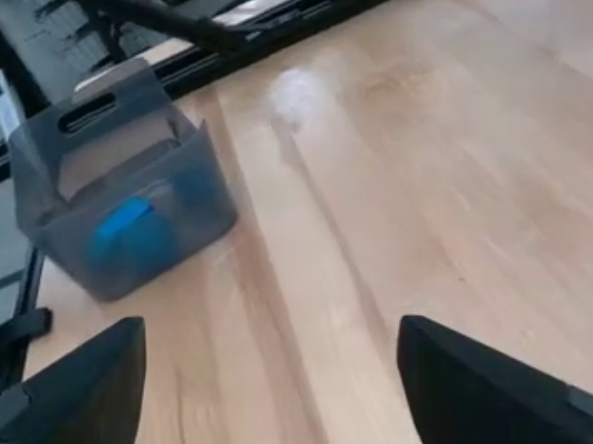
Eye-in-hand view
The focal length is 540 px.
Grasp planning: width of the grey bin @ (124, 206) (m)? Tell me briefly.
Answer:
Maybe 0.128 m.
